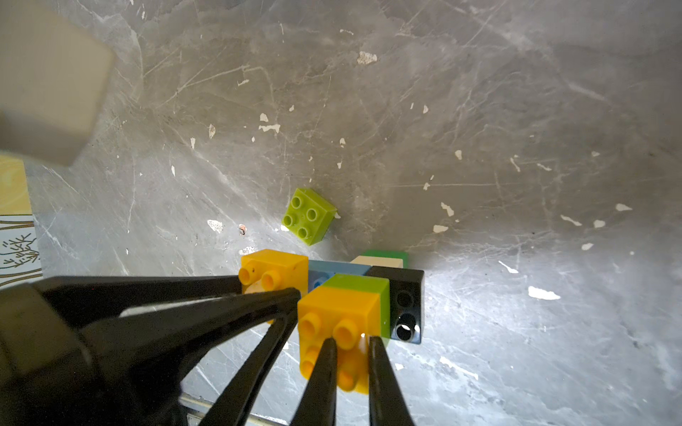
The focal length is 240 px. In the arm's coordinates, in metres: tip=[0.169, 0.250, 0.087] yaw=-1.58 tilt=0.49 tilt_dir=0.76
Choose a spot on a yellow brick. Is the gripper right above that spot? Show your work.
Yellow brick: at (337, 312)
Spot straight below the gripper: (351, 349)
Gap right in the picture: about -0.003 m
Gap up in the picture: about 0.017 m
Picture right, in the arm's axes = (cos(yaw), sin(yaw)) = (cos(-1.58), sin(-1.58)) = (-0.009, -1.000)
Picture up, in the arm's axes = (-sin(yaw), cos(yaw)) = (1.000, -0.009)
Move = gap right * picture right + gap up * picture up = -0.003 * (-0.009, -1.000) + 0.017 * (1.000, -0.009) = (0.017, 0.003) m
New position = tip + move = (0.169, 0.250) + (0.017, 0.003) = (0.186, 0.253) m
Distance to move = sqrt(0.017^2 + 0.003^2) = 0.017 m
Lined up (within 0.02 m)? 0.017 < 0.02, so yes
